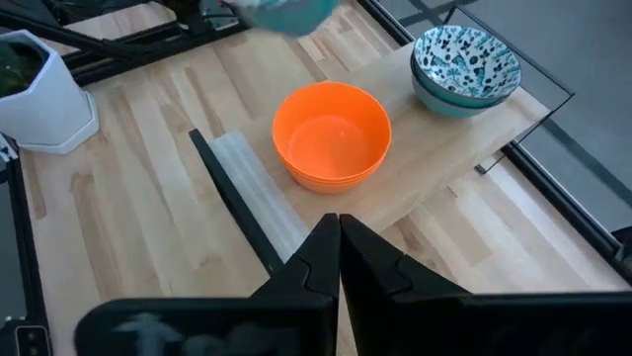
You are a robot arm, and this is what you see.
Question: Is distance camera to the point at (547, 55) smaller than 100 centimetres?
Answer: No

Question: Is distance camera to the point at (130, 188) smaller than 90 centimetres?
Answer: Yes

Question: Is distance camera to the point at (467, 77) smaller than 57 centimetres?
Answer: Yes

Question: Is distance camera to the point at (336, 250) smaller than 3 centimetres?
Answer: No

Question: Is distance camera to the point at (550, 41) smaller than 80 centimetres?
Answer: No

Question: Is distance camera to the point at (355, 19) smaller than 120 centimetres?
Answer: Yes

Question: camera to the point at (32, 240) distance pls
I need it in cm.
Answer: It's about 46.9 centimetres away.

